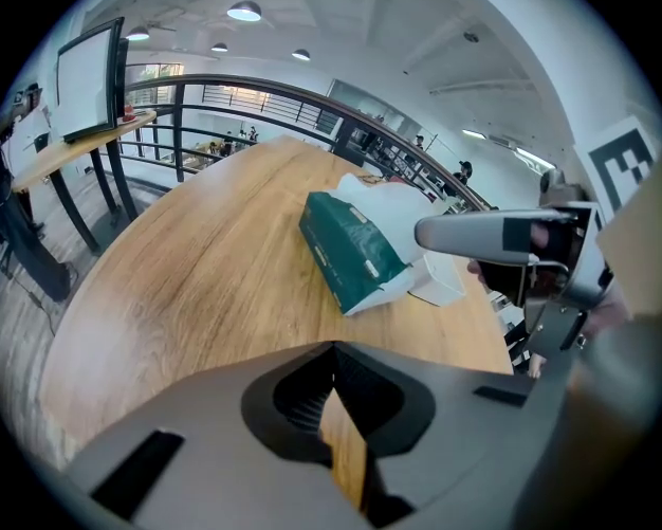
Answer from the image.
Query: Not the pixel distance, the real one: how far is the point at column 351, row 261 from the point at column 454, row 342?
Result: Around 28.9 cm
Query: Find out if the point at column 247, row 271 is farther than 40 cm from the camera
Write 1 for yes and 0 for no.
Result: 0
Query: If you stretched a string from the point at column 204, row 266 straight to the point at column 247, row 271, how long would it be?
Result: Around 5.3 cm
